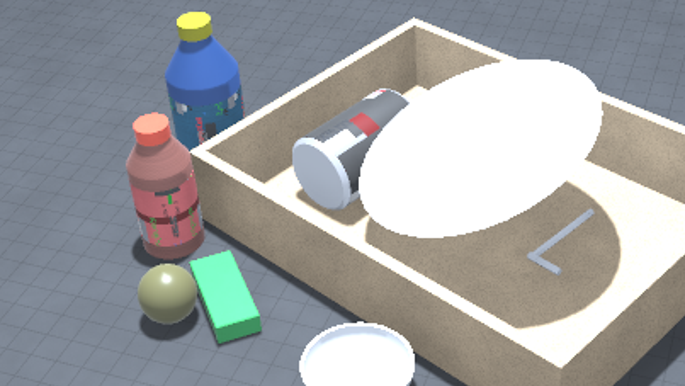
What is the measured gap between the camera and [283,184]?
1101 mm

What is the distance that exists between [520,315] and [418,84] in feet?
1.166

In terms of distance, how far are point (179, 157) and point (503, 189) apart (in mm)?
274

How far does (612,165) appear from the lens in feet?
3.533

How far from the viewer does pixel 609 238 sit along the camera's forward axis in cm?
100.8

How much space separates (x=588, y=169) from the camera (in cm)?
108.8

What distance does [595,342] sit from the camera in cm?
82.2

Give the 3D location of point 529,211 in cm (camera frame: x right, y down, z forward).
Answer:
(16.8, 1.7, 104.4)

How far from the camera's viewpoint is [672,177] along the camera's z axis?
1033 mm

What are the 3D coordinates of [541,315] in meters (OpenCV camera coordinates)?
(0.160, 0.099, 0.939)

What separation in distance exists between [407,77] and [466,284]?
0.305m

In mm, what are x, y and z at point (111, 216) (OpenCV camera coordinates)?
(-216, 22, 1084)

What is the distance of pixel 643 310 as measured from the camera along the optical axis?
34.00 inches

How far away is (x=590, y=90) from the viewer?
3.135 feet

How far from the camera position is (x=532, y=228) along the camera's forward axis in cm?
102.5
